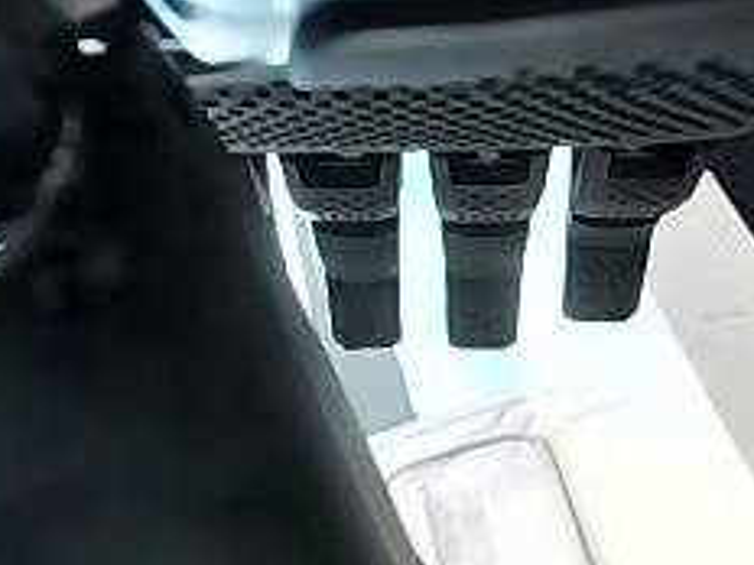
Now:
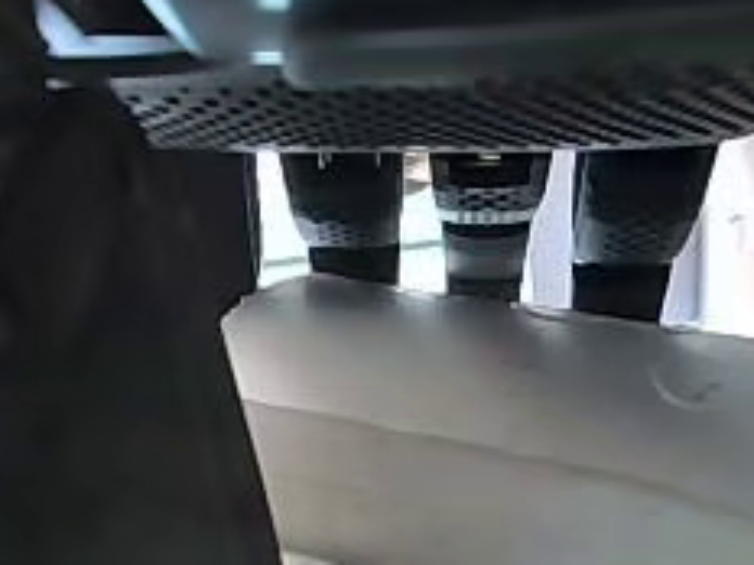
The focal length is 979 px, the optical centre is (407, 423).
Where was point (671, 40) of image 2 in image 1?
on the gripper
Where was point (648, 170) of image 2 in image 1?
on the gripper
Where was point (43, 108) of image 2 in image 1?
on the gripper
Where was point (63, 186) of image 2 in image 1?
on the gripper
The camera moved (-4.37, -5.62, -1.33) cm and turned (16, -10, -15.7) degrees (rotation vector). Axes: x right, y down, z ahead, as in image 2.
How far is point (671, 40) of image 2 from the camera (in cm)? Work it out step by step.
In image 1: it moves with the camera, so can't triangulate
Depth ≈ 5.8 cm
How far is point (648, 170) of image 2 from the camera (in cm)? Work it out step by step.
In image 1: it moves with the camera, so can't triangulate
Depth ≈ 11.4 cm
